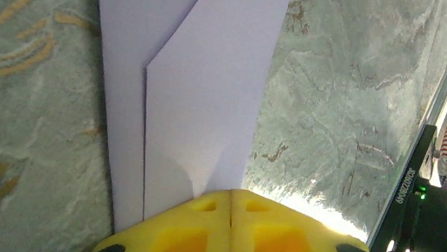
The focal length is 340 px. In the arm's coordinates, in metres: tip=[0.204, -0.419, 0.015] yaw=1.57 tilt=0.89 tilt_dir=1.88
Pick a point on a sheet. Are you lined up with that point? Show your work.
Sheet: at (201, 48)
Where the gripper would land if it went straight down: (213, 202)
Error right in the image ≈ -0.007 m
Error up in the image ≈ 0.045 m
Image right, in the arm's axes = (cos(yaw), sin(yaw)) = (cos(1.57), sin(1.57)) = (0.001, 1.000)
Image up, in the arm's axes = (-sin(yaw), cos(yaw)) = (-1.000, 0.001)
Move = error right · image right + error up · image up = -0.007 · (0.001, 1.000) + 0.045 · (-1.000, 0.001) = (-0.045, -0.007) m
New position = tip + move = (0.204, -0.419) + (-0.045, -0.007) = (0.159, -0.426) m
Length of the move = √((-0.045)² + (-0.007)²) = 0.046 m
Lined up (within 0.02 m)? 0.046 ≥ 0.02, so no
